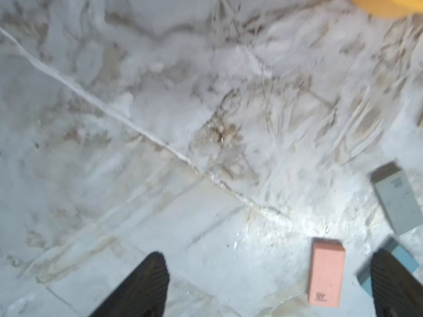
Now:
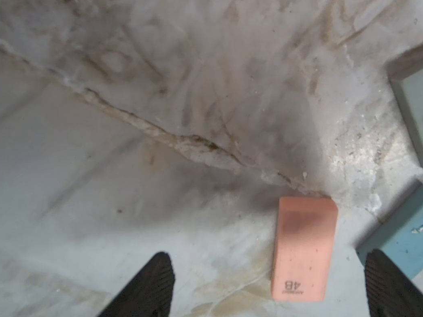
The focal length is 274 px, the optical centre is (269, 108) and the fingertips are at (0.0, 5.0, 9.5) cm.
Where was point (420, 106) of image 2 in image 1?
[386, 196]
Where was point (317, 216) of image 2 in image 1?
[335, 254]
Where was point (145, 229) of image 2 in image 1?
[239, 257]
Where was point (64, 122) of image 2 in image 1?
[208, 197]
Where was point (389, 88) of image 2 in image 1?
[371, 185]
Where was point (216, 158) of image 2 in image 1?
[280, 219]
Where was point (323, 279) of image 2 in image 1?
[338, 293]
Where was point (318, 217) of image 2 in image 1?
[335, 254]
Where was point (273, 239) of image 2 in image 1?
[309, 268]
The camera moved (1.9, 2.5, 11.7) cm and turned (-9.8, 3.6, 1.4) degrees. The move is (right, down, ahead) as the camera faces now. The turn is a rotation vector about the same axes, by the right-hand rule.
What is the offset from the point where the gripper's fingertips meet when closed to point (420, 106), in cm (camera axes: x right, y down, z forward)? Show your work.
Same point in image 1: (386, 196)
Lens distortion: small
With the camera's turn undone = (386, 196) rotated by (9.8, -3.6, -1.4) degrees = (364, 143)
Parallax in x = 364 - 420 = -56 px
Pixels from centre = 364 - 269 = 95 px
Depth = (focal length * move right - pixels from centre * move ahead) / parallax = (274 * 1.9 - 95 * 11.7) / (-56) = (520.6 - 1111.5) / (-56) = -590.9 / (-56) = 10.6 cm
Right of the camera = (x - centre x) * depth / focal length = (420 - 269) * 10.6 / 274 = 5.8 cm
Down from the camera = (y - centre y) * depth / focal length = (106 - 108) * 10.6 / 274 = -0.1 cm
From the fingertips = (right, down, depth) - fingertips = (5.8, -0.1, 10.6) - (0.0, 5.0, 9.5) = (5.8, -5.1, 1.1) cm
Is that point where the fingertips would close? no
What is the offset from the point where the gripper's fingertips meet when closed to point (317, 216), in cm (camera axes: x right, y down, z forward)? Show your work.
Same point in image 1: (335, 254)
Lens distortion: small, but non-square pixels can throw off triangulation
Depth by eye ≈ 11.5 cm
Right of the camera ≈ 2.0 cm
Down from the camera ≈ 4.2 cm
From the fingertips = (right, down, depth) - fingertips = (2.0, 4.2, 11.5) - (0.0, 5.0, 9.5) = (2.0, -0.8, 2.0) cm
Is that point where the fingertips would close? no
